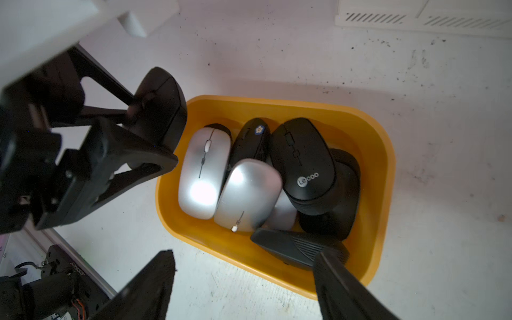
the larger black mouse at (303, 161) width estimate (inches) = 2.0
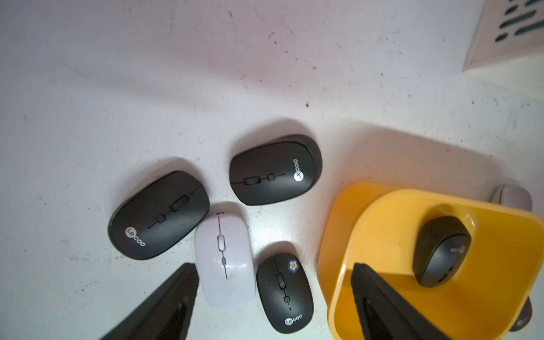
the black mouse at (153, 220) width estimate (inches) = 2.2
